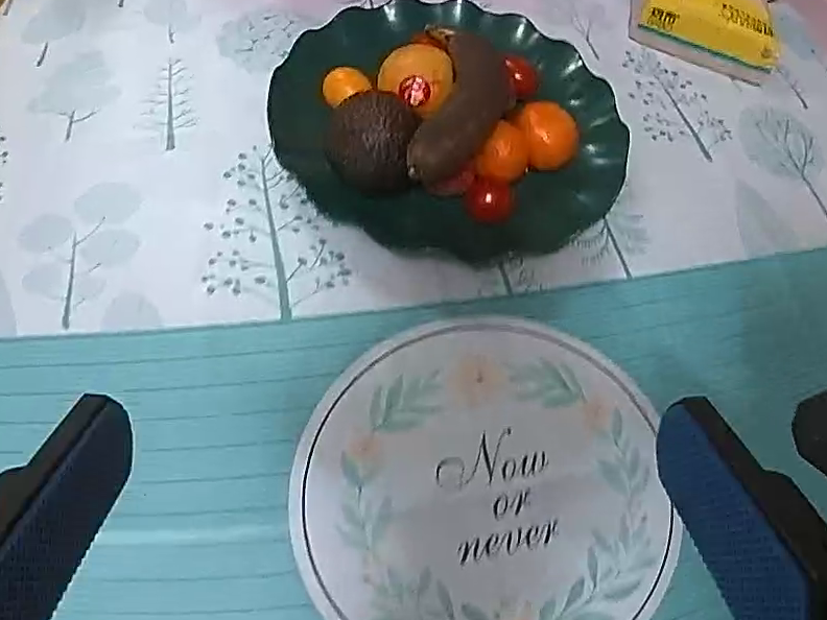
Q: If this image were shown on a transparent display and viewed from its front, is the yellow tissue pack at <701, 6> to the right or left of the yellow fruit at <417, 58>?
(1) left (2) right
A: (2)
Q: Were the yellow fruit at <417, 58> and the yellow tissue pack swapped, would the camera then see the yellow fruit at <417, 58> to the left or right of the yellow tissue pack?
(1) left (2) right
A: (2)
